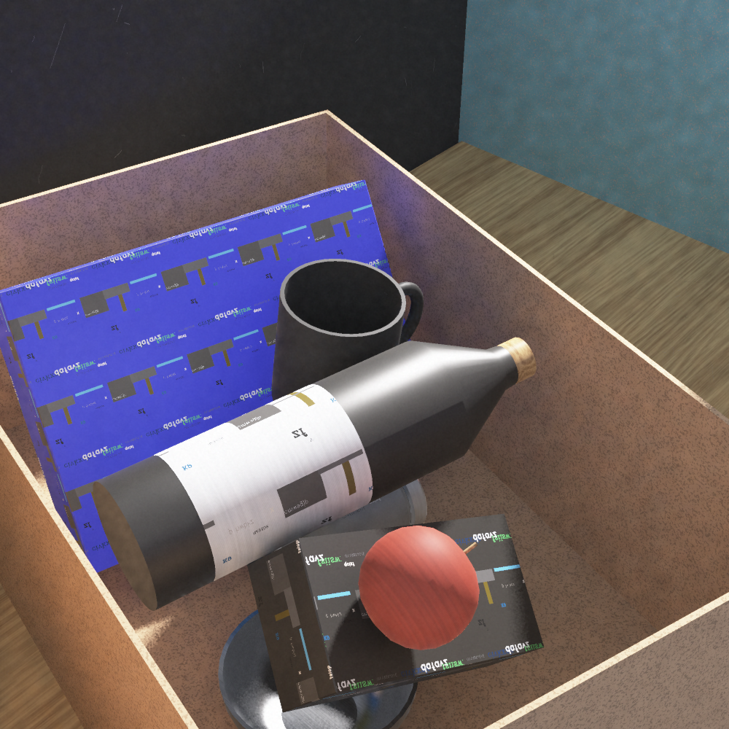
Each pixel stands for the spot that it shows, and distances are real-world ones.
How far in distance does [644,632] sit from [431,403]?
0.892ft

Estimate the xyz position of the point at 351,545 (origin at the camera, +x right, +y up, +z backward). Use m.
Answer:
(-0.008, -0.112, -0.830)

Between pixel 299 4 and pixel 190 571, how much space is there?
0.657m

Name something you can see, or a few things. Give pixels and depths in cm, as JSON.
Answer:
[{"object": "bottle", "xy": [299, 463], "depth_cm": 83.1}]

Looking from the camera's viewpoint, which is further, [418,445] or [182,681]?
[182,681]

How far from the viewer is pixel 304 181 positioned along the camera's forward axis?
1200mm

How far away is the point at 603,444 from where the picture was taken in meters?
0.978

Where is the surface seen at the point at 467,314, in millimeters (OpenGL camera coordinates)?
(83, 40, -1080)

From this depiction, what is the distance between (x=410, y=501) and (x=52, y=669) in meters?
0.293

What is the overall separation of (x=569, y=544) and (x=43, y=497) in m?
0.451

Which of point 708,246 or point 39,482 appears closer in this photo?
point 39,482

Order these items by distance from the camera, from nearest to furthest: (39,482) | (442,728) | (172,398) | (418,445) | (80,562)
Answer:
(80,562) < (418,445) < (442,728) < (172,398) < (39,482)

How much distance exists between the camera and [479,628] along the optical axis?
869mm

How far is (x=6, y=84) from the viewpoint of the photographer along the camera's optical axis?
1.046 m

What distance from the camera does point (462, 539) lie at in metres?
0.891

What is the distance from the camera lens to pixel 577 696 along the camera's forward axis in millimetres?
697

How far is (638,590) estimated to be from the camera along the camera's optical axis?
1002mm

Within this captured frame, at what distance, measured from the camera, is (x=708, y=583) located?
92.6 centimetres
